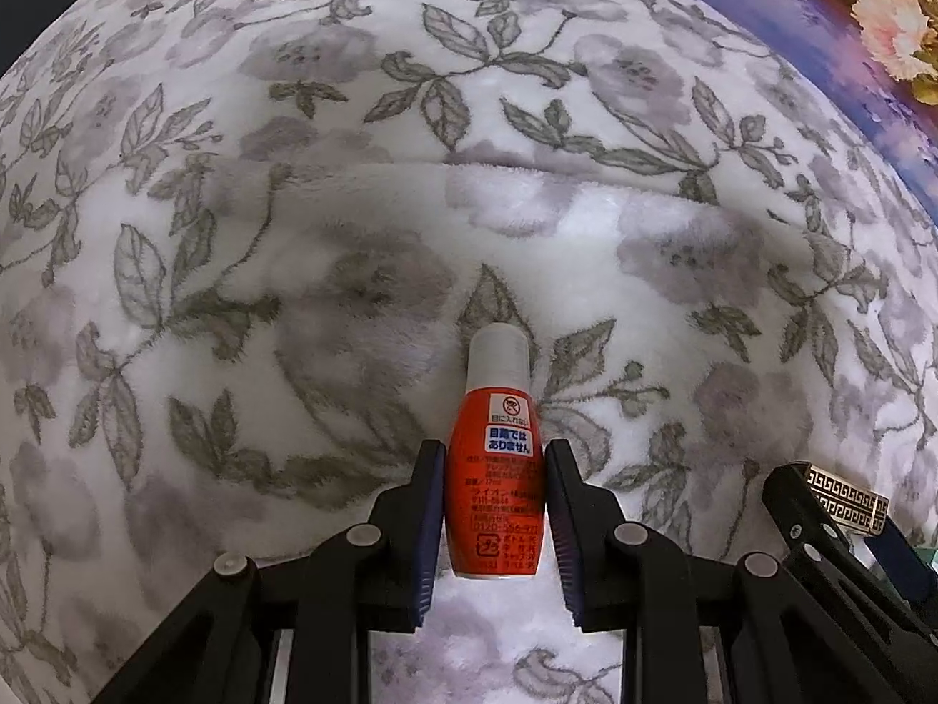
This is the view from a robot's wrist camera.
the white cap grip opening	0.018m
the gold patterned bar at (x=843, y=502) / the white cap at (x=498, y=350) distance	0.168m
